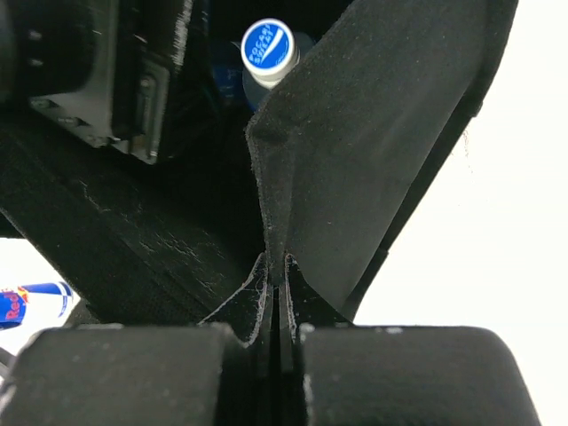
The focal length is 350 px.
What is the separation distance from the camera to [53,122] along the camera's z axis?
0.560 ft

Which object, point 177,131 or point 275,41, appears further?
point 275,41

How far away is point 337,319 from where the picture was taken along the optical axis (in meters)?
0.08

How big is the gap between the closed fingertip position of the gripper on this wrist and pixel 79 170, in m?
0.10

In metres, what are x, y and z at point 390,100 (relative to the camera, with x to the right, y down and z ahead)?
(0.050, -0.052, 0.160)

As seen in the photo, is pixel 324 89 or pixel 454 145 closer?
pixel 324 89

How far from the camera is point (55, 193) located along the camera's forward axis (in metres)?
0.15

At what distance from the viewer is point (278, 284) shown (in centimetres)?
10.8

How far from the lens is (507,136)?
32.7 cm

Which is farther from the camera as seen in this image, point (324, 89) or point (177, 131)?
point (177, 131)

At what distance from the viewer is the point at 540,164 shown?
316 mm

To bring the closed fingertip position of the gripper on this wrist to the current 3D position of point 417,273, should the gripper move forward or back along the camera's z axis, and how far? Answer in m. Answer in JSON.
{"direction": "forward", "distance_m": 0.192}

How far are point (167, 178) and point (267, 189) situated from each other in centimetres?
18.0

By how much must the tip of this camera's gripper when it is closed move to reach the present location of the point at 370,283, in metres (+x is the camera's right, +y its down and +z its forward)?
(0.091, 0.050, 0.204)

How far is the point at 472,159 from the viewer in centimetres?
33.5

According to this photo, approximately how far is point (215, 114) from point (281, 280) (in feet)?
0.47

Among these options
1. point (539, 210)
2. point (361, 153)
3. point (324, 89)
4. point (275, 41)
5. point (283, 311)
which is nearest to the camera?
point (283, 311)

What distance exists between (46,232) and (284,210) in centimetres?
9.6

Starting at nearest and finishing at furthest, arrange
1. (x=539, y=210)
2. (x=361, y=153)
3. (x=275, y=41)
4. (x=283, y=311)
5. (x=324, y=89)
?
(x=283, y=311) < (x=324, y=89) < (x=361, y=153) < (x=275, y=41) < (x=539, y=210)

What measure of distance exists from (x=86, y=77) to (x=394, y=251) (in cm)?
30.0

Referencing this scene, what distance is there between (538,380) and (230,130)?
34.9cm

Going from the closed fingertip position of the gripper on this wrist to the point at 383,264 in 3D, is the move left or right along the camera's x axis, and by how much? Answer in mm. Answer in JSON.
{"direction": "right", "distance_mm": 105}

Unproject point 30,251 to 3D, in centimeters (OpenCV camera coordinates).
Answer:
(-37.9, 5.7, 51.7)

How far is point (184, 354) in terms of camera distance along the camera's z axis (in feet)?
0.11

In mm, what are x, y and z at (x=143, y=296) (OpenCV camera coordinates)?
(-55, 33, 137)

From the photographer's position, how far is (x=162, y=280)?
0.471 feet

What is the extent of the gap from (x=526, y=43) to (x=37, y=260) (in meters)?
0.67
